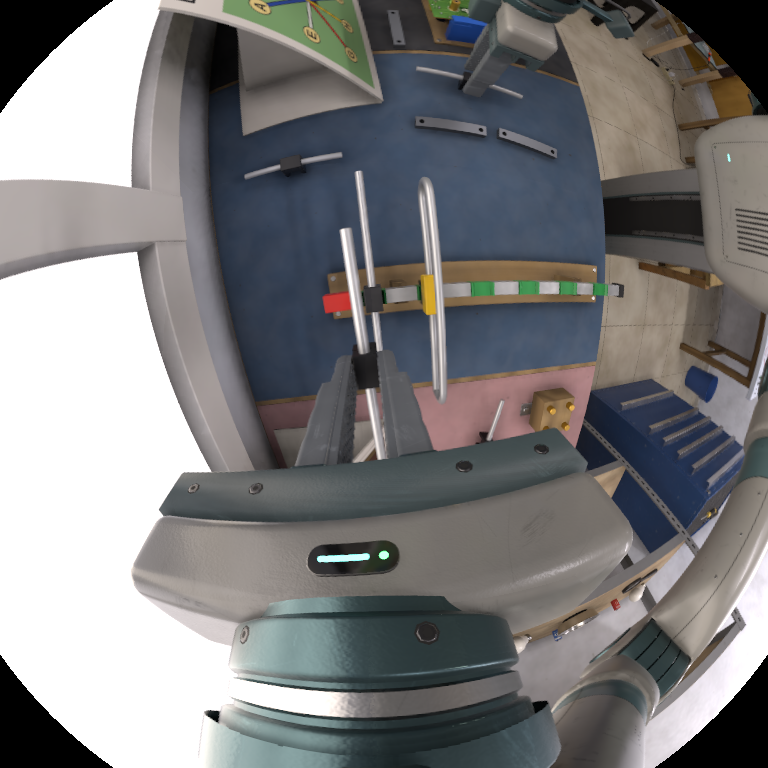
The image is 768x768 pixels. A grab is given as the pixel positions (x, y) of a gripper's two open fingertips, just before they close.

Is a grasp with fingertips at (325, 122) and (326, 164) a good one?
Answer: No

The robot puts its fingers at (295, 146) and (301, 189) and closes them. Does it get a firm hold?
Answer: Yes

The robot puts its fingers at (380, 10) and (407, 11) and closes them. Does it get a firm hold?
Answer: No

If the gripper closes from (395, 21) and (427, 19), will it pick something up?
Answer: No

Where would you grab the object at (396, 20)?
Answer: [[381, 30], [407, 30]]

